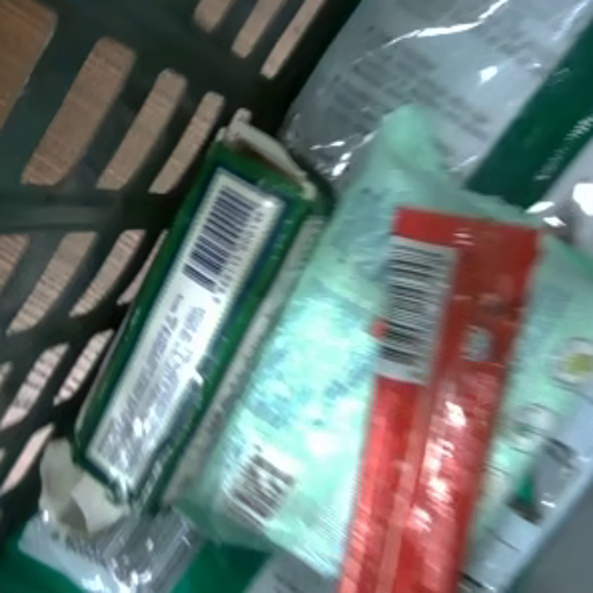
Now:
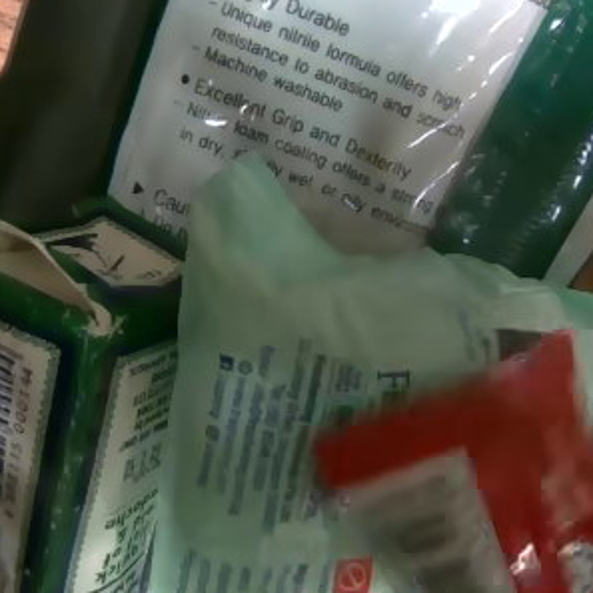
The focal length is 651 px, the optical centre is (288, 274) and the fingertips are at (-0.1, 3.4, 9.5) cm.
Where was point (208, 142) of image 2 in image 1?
[342, 116]
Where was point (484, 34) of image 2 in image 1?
[506, 86]
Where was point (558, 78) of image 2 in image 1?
[543, 117]
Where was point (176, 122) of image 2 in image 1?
[326, 102]
